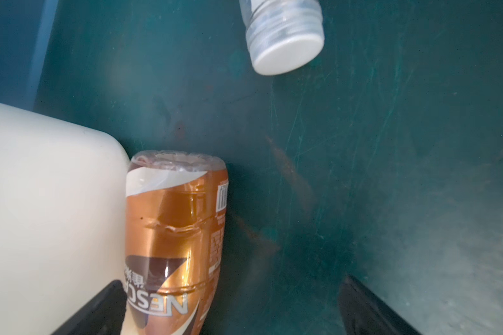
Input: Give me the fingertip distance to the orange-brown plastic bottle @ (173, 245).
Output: 1.3 inches
